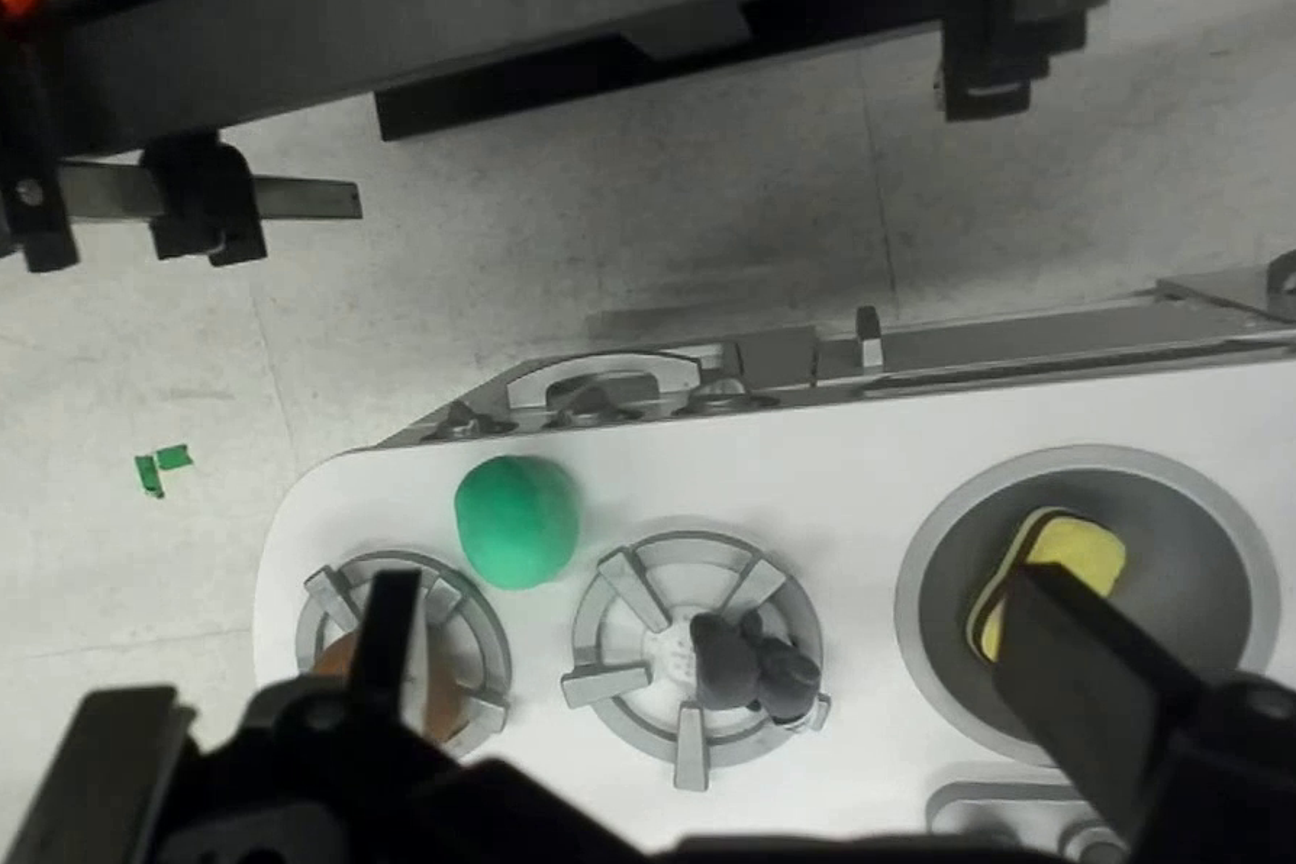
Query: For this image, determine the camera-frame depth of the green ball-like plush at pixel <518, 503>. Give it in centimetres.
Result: Somewhere near 54.8 centimetres.
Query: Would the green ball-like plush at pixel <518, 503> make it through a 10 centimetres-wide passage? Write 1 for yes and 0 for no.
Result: 1
